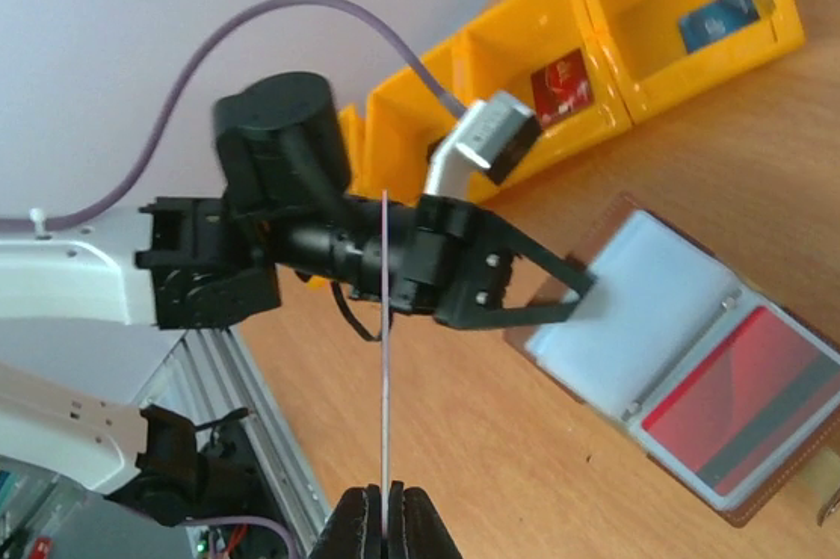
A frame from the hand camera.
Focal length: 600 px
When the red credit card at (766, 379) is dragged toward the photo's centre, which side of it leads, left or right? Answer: left
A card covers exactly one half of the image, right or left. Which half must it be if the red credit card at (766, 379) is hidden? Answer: right
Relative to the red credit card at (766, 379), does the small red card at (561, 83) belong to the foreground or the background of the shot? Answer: the background
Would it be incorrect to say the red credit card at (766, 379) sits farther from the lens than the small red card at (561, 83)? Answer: yes
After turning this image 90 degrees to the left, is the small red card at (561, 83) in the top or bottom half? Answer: top
